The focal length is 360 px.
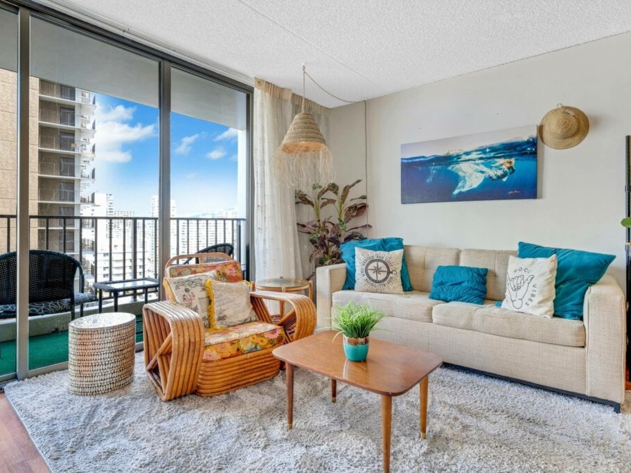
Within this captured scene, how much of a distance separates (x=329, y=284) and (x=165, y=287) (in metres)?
1.44

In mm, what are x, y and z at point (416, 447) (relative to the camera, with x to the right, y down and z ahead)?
(476, 988, 1689)

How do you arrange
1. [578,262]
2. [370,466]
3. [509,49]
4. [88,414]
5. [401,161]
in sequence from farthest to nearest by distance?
[401,161], [509,49], [578,262], [88,414], [370,466]

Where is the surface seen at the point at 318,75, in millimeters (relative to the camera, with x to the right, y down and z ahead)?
(32, -1601, 3609)

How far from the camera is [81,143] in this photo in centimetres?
289

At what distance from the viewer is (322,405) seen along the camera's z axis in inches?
82.9

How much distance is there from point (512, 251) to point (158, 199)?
10.2 feet

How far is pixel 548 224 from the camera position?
3.11 m

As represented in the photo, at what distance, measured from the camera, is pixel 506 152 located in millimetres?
3279

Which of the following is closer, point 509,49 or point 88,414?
point 88,414

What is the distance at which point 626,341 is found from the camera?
7.99 ft

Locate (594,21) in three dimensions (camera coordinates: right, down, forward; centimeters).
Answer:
(204, -156, 258)

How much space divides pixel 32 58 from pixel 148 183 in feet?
3.88

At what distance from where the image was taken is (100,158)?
3.08 m

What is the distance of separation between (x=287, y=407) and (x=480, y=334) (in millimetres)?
1444

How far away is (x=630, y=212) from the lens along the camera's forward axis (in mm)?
2697

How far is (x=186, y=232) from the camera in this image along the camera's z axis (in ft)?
13.3

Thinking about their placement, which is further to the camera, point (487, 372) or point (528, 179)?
point (528, 179)

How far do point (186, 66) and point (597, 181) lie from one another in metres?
3.64

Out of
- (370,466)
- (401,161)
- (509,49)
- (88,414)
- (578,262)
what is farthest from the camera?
(401,161)

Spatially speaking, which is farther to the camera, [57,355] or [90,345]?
[57,355]

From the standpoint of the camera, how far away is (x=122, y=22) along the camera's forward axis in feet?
8.99

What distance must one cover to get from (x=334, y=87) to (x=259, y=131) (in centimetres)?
97
